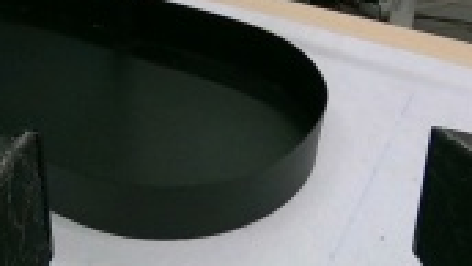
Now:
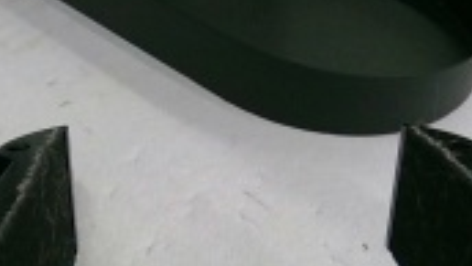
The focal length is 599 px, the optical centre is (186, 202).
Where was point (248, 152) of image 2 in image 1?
out of view
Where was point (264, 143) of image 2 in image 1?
[119, 261]
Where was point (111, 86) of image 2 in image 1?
out of view
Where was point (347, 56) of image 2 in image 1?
[194, 155]
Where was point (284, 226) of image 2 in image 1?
out of view
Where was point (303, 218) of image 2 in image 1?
out of view
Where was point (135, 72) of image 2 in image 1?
out of view
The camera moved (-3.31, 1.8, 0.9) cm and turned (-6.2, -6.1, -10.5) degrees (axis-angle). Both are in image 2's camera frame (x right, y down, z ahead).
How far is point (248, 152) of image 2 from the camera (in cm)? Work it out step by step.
In image 1: out of view, so can't triangulate
Depth ≈ 23.1 cm
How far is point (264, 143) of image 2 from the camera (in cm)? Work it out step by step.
In image 1: (119, 261)
Lens distortion: small
With the camera's turn undone = (119, 261) rotated by (6.2, 6.1, 10.5) degrees = (179, 189)
Shift in x = 179 - 264 = -85 px
Pixels from centre = 179 - 186 = -7 px
Depth = (focal length * move right - pixels from centre * move ahead) / shift = (599 * (-3.31) - (-7) * 0.9) / (-85) = (-1982.69 - (-6.3)) / (-85) = -1976.39 / (-85) = 23.3 cm
